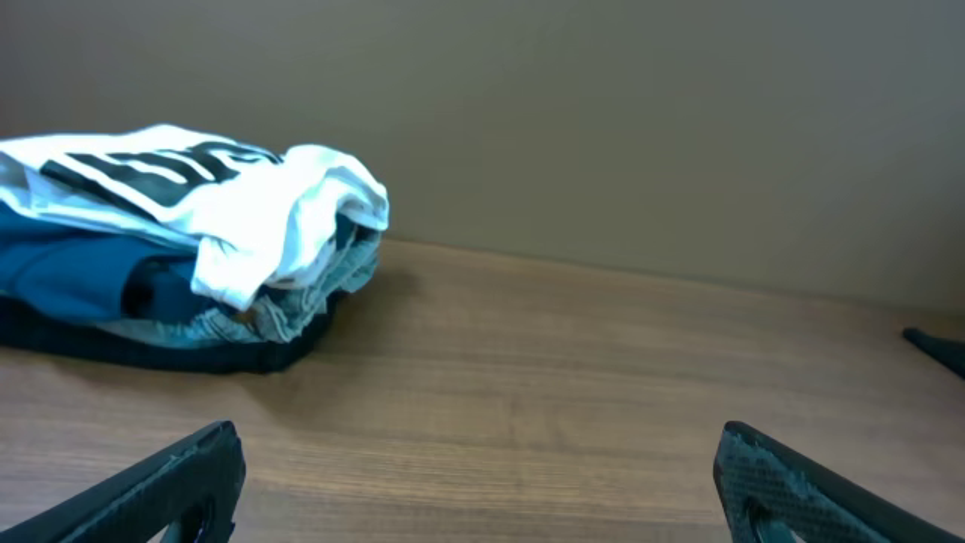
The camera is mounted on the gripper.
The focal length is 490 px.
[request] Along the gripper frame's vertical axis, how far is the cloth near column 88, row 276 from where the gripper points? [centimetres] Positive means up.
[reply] -6.1
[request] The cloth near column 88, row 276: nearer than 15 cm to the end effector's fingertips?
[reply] No
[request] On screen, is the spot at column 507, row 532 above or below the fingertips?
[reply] Below
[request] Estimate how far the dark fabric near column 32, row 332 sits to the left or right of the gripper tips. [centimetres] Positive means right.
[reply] -31.4
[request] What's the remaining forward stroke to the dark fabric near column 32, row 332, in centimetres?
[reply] 21.4
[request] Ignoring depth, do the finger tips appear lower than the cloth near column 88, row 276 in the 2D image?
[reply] Yes
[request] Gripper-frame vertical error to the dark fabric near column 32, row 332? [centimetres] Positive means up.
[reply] -11.4
